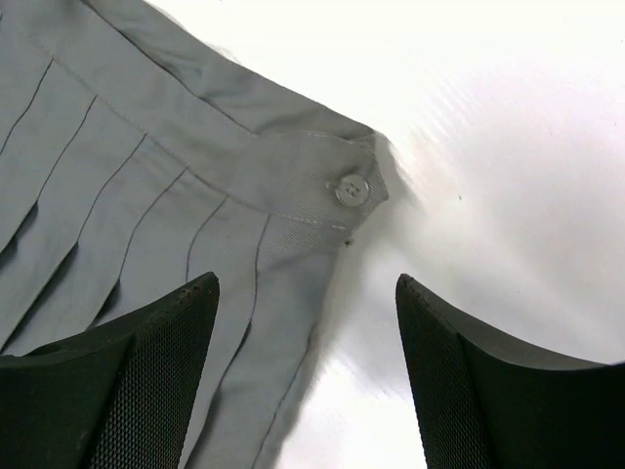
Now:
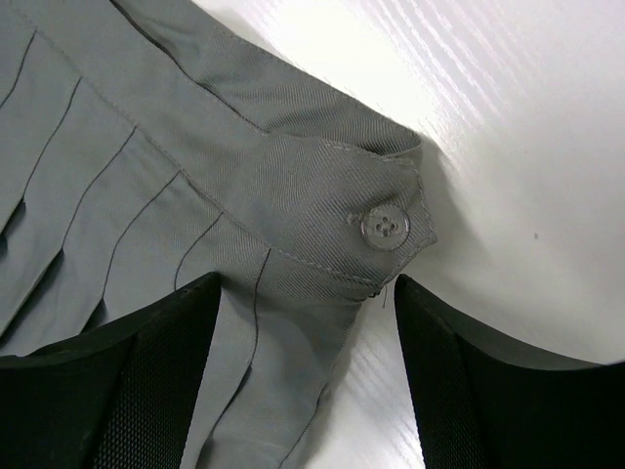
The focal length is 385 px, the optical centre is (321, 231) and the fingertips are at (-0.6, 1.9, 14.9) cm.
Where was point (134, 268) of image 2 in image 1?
[151, 248]
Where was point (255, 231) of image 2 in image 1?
[256, 204]
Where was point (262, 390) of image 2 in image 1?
[261, 340]
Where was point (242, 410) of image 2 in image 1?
[245, 361]
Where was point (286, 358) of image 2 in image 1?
[281, 307]
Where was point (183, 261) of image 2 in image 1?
[196, 235]
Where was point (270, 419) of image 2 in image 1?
[269, 364]
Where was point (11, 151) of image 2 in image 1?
[25, 162]
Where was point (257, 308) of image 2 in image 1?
[258, 266]
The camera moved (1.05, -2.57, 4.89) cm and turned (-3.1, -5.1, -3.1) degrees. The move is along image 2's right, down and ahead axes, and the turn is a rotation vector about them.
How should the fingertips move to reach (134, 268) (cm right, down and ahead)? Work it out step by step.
Same point in image 1: (151, 248)
Lens distortion: small
Corrected for the turn = (151, 248) rotated by (3.1, 5.1, 3.1) degrees = (190, 219)
Shift in x = 190 − 134 = 56 px
Pixels from centre = 190 − 321 = -131 px
Depth = (focal length × move right − pixels from centre × move ahead) / shift = (385 × 1.05 − (-131) × 4.89) / 56 = (404.25 − (-640.59)) / 56 = 1044.84 / 56 = 18.7 cm
Right of the camera = (x − centre x) × depth / focal length = (134 − 321) × 18.7 / 385 = -9.1 cm
Down from the camera = (y − centre y) × depth / focal length = (268 − 231) × 18.7 / 385 = 1.8 cm
Offset = (right, down, depth) − fingertips = (-9.1, 1.8, 18.7) − (-0.6, 1.9, 14.9) = (-8.5, -0.1, 3.8) cm
Would the fingertips close on that exact spot? no
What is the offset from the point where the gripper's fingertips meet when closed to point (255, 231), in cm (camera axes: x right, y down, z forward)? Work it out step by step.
Same point in image 1: (256, 204)
Lens distortion: small
Corrected for the turn = (256, 204) rotated by (3.1, 5.1, 3.1) degrees = (293, 181)
Shift in y = 181 − 231 = -50 px
Pixels from centre = 181 − 231 = -50 px
Depth = (focal length × move down − pixels from centre × move ahead) / shift = (385 × (-2.57) − (-50) × 4.89) / (-50) = (-989.45 − (-244.5)) / (-50) = -744.95 / (-50) = 14.9 cm
Right of the camera = (x − centre x) × depth / focal length = (255 − 321) × 14.9 / 385 = -2.6 cm
Down from the camera = (y − centre y) × depth / focal length = (231 − 231) × 14.9 / 385 = 0.0 cm
Offset = (right, down, depth) − fingertips = (-2.6, 0.0, 14.9) − (-0.6, 1.9, 14.9) = (-2.0, -1.9, 0.0) cm
Would the fingertips close on that exact spot? maybe
